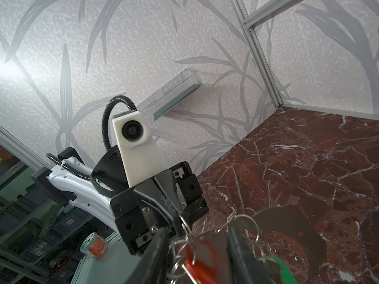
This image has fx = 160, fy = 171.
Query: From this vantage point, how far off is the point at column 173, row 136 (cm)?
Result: Approx. 78 cm.
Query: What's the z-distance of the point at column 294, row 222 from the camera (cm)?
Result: Approx. 38 cm.
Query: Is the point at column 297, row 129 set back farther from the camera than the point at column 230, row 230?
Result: Yes.
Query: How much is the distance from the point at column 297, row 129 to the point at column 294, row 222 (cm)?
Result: Approx. 35 cm.
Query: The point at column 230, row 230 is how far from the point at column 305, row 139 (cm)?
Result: Approx. 59 cm.
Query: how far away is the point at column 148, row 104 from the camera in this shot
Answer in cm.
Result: Approx. 65 cm.
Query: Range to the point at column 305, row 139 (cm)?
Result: Approx. 53 cm.
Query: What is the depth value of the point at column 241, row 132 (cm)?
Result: Approx. 85 cm.
